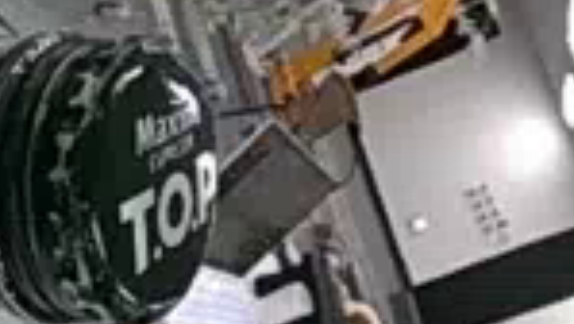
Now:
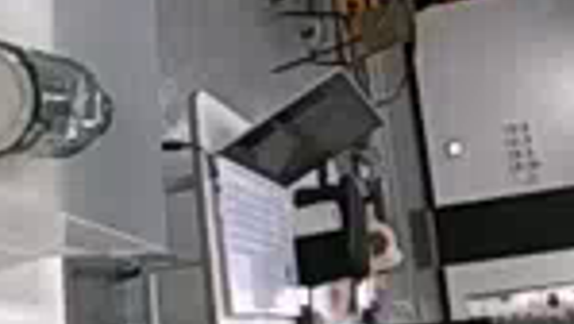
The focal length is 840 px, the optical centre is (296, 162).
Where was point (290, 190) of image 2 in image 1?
[248, 280]
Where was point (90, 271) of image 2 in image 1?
out of view
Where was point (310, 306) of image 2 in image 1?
out of view
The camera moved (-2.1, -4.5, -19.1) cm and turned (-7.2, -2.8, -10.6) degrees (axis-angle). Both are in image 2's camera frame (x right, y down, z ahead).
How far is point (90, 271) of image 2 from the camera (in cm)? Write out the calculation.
Same point in image 1: out of view, so can't triangulate
Estimated depth ≈ 219.9 cm
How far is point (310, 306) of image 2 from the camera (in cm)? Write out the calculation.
Same point in image 1: out of view, so can't triangulate
Estimated depth ≈ 159.5 cm
